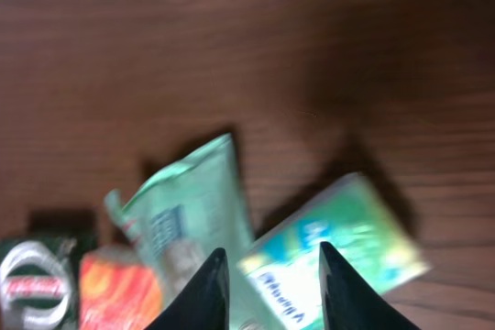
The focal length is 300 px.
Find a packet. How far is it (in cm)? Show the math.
Position in the image: (181, 219)
Edges: (143, 261), (250, 232)
Span in pixels = √((250 - 143)² + (261 - 232)²) = 111 px
True span ≈ 5.8 cm
Depth = focal length · true span / span in pixels = 300 · 5.8 / 111 = 15.7 cm
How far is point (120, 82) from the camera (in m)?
0.188
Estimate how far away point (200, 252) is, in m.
0.142
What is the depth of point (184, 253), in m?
0.143
